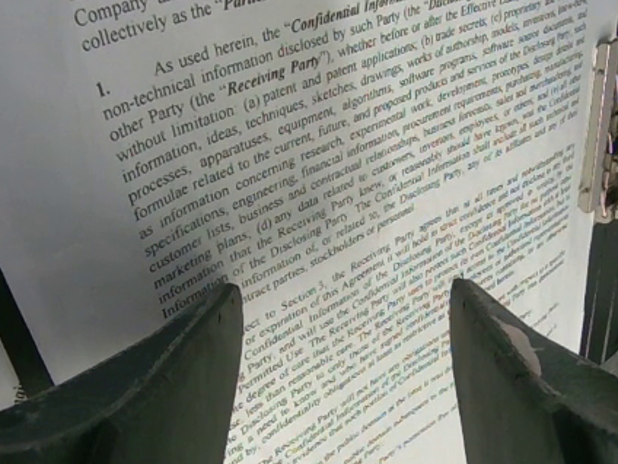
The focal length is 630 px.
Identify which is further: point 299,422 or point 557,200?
point 557,200

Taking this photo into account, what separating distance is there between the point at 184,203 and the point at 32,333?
0.039 m

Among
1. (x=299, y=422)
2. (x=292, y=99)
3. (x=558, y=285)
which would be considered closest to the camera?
(x=292, y=99)

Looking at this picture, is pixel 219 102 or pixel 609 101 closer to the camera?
pixel 219 102

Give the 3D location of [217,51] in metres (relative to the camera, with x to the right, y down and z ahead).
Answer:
(-0.018, -0.037, 0.129)

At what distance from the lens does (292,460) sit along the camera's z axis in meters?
0.193

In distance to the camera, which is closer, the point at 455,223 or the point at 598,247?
the point at 455,223

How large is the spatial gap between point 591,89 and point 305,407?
151 millimetres

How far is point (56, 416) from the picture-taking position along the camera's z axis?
0.076 m

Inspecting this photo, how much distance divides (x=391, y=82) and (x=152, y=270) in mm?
76

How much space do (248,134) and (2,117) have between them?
50 mm

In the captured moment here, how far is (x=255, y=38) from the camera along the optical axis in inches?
5.24

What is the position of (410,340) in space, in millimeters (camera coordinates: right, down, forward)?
(34, 36, 209)

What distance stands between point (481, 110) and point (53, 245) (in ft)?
0.416

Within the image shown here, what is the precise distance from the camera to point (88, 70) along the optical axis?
11.5 cm

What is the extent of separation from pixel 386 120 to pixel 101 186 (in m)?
0.076

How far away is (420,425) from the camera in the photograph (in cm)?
23.3

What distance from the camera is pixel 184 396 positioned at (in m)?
0.101

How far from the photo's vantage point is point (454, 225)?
7.92 inches

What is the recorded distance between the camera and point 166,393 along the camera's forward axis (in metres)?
0.091

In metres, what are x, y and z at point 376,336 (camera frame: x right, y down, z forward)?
(0.021, 0.032, 0.197)

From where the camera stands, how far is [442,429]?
0.804 ft

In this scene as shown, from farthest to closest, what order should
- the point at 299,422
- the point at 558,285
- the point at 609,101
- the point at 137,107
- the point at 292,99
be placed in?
1. the point at 558,285
2. the point at 609,101
3. the point at 299,422
4. the point at 292,99
5. the point at 137,107
